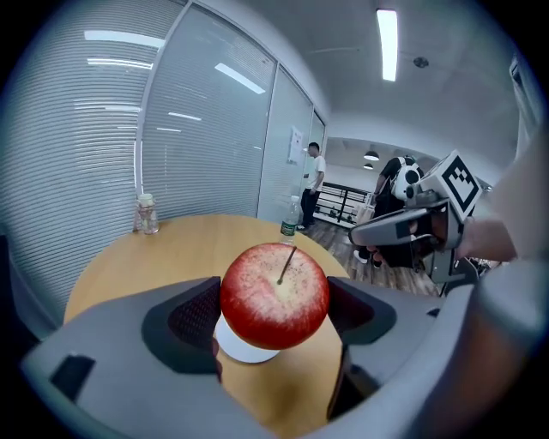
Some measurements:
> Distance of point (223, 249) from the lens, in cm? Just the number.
47.6
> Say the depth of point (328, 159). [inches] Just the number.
162.7
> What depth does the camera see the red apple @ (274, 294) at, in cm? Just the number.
5.9
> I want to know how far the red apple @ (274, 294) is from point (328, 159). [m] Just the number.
4.983
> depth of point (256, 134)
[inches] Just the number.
42.8
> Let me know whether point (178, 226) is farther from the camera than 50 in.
no
